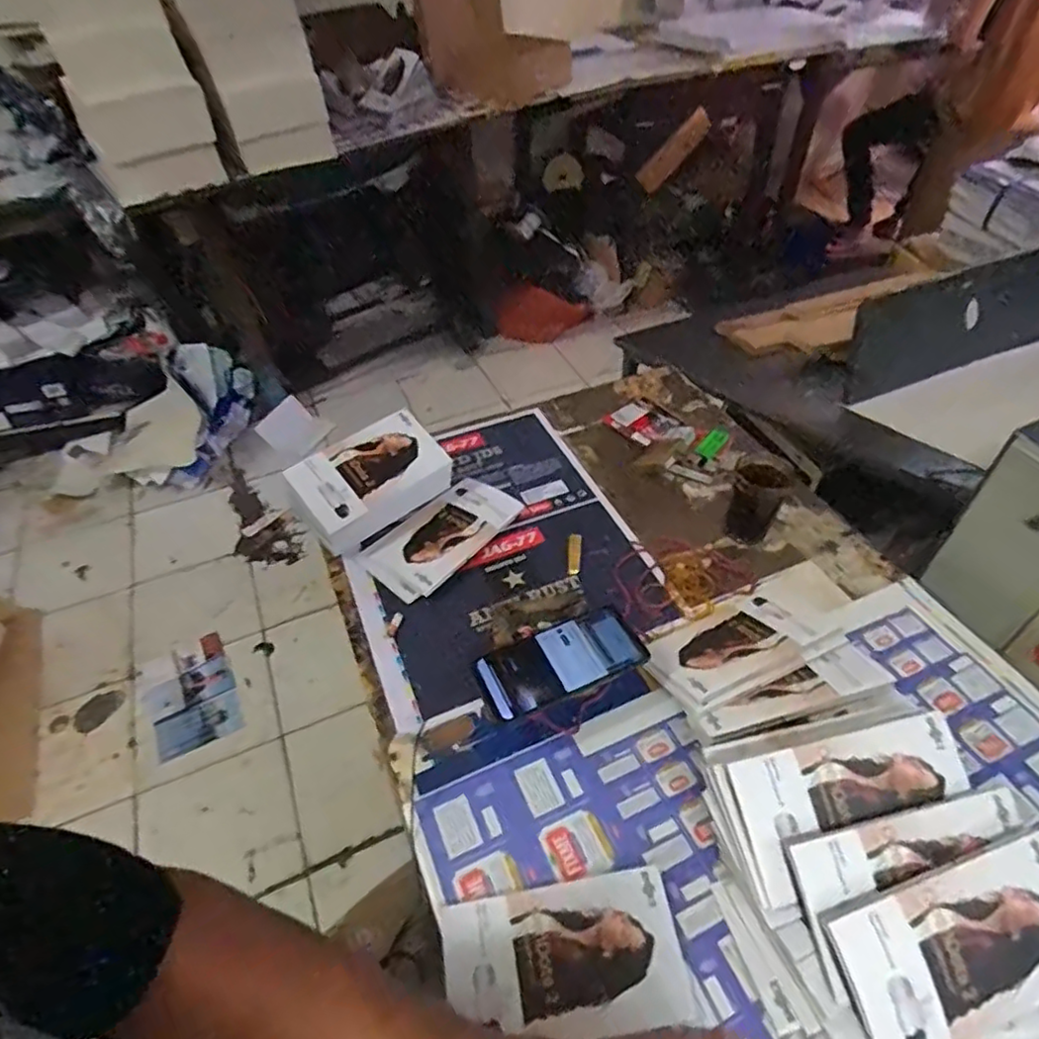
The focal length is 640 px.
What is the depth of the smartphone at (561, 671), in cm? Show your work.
Edges: (482, 695), (636, 634)
True size parallel to the image plane ≈ 15.6 cm
Size in the image = √((636 − 482)² + (695 − 634)²) = 166 px
Distance from the camera = focal length × true size ÷ size in the image = 640 × 15.6 ÷ 166 = 60.1 cm
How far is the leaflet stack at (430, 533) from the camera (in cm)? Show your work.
Edges: (383, 585), (497, 488)
True size parallel to the image plane ≈ 18.3 cm
Size in the image = √((497 − 383)² + (585 − 488)²) = 150 px
Distance from the camera = focal length × true size ÷ size in the image = 640 × 18.3 ÷ 150 = 78.1 cm
